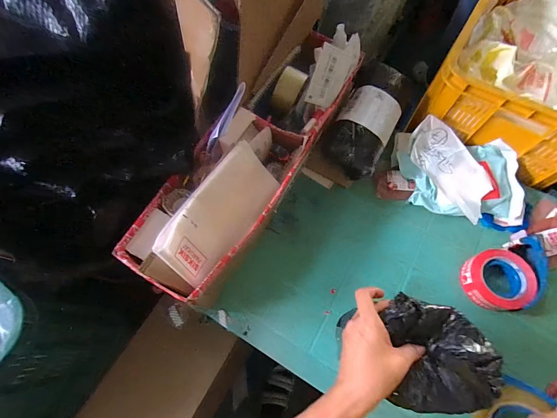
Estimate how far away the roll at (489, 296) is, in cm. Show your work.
Edge pixels: (459, 280), (537, 280)
Real size ≈ 15.5 cm
Size in the image = 537 - 459 = 78 px
Focal length ≈ 290 px
Distance = focal length * real size / size in the image = 290 * 15.5 / 78 = 57.6 cm
